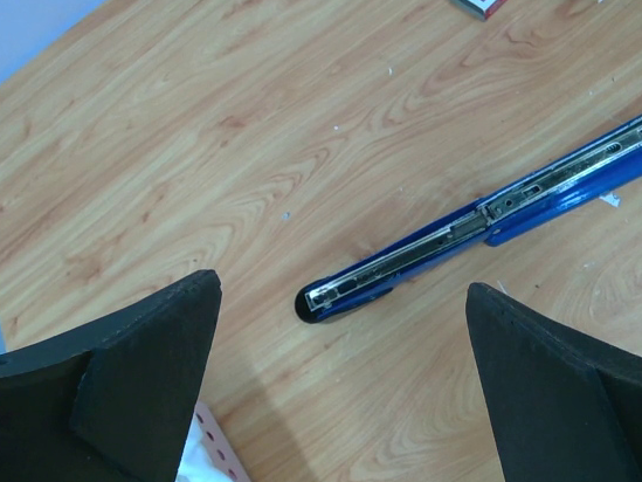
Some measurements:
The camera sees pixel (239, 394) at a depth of 345 millimeters.
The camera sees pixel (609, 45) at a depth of 320 millimeters.
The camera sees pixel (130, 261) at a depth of 406 millimeters.
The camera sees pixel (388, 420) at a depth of 308 millimeters.
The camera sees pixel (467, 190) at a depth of 328 millimeters.
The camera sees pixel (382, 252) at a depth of 309 millimeters.
